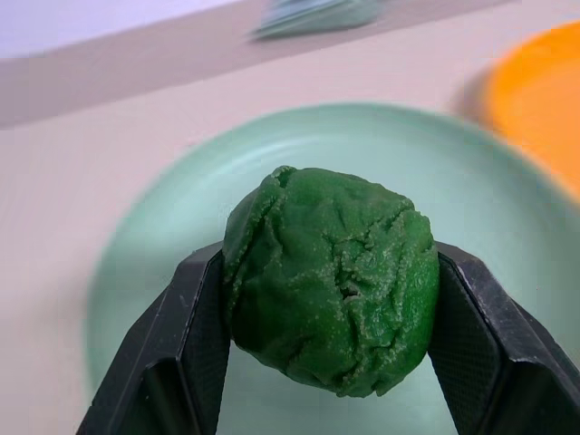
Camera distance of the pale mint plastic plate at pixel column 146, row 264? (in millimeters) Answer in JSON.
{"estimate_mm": 169}
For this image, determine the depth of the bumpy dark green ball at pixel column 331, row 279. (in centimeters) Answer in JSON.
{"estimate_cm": 7.0}
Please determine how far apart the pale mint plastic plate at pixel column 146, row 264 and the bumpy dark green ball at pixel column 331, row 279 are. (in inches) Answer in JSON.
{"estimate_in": 4.9}
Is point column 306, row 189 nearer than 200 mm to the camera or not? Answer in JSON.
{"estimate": true}
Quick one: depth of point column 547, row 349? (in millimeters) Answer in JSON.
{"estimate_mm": 61}
